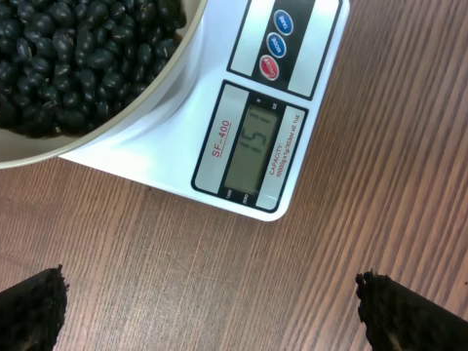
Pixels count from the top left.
### How wide do my fingers need to spread to hold the display near [256, 136], in cm? Format: JSON
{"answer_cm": 2.0}

### how far away is the display near [256, 136] from the camera in this shot
(Unit: cm) Format: JSON
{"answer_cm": 19.1}

### Let me know the depth of the scale near [214, 149]. (Unit: cm) Format: JSON
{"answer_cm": 18.8}

### The display near [256, 136] — how long is it, in cm? Format: JSON
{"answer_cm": 5.1}

